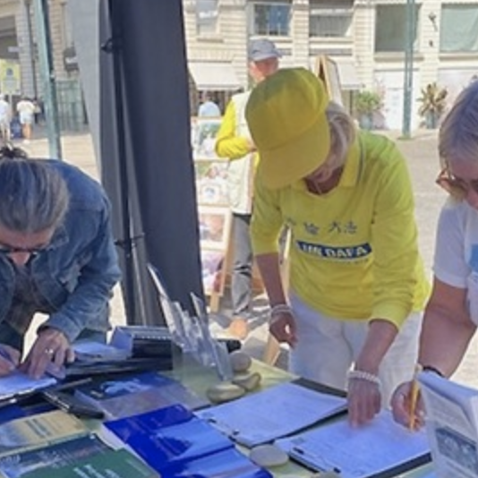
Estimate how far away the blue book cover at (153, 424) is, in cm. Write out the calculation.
Edge pixels: (112, 432), (192, 412)
Physical size ≈ 16.1 cm
Size in the image = √((192 - 112)² + (432 - 412)²) = 82 px
Focal length ≈ 740 px
Depth = focal length · physical size / size in the image = 740 · 16.1 / 82 = 145.3 cm
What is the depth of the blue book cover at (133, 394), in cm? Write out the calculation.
Edge pixels: (74, 390), (208, 405)
Physical size ≈ 29.7 cm
Size in the image = √((208 - 74)² + (405 - 390)²) = 135 px
Depth = focal length · physical size / size in the image = 740 · 29.7 / 135 = 162.8 cm
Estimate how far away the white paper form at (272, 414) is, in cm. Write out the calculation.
Edge pixels: (197, 414), (346, 401)
Physical size ≈ 30.6 cm
Size in the image = √((346 - 197)² + (414 - 401)²) = 150 px
Depth = focal length · physical size / size in the image = 740 · 30.6 / 150 = 151.0 cm
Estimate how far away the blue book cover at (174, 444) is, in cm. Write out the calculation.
Edge pixels: (127, 442), (234, 444)
Physical size ≈ 19.4 cm
Size in the image = √((234 - 127)² + (444 - 442)²) = 107 px
Depth = focal length · physical size / size in the image = 740 · 19.4 / 107 = 134.2 cm
